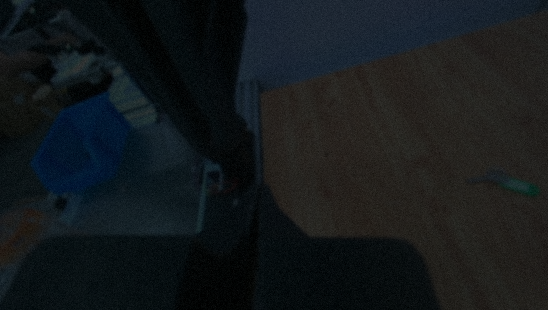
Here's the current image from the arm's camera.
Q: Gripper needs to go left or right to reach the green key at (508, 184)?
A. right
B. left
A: A
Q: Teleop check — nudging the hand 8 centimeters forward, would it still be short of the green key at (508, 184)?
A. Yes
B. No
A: A
